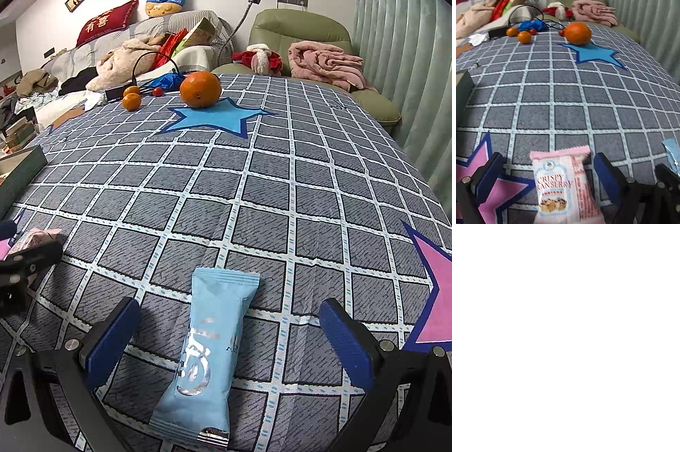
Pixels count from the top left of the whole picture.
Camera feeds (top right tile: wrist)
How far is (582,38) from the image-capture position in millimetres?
256

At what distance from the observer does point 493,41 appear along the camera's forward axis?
0.946 feet

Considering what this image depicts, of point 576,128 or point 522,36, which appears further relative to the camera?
point 522,36

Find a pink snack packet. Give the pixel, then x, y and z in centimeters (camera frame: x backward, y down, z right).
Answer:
(563,193), at (-8.1, 6.2, -0.1)

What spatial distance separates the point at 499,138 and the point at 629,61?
0.33 metres

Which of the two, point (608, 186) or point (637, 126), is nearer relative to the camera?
point (608, 186)

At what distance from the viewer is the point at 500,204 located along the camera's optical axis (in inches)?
2.97

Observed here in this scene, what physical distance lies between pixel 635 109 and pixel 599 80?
7.5 centimetres

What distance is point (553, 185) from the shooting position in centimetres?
8.4

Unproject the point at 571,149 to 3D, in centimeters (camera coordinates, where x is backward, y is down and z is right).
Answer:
(-11.8, 3.6, 0.4)

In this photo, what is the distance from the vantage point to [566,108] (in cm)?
15.3

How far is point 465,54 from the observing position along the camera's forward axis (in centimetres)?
24.1

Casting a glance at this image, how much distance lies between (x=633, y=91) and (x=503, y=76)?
223 millimetres

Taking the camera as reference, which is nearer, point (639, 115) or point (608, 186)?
point (608, 186)

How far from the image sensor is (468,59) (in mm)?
219

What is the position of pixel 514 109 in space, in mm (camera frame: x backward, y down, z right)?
(-141, -4, -65)

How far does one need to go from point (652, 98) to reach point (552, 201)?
23.3 cm

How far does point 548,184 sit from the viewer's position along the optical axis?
0.278ft
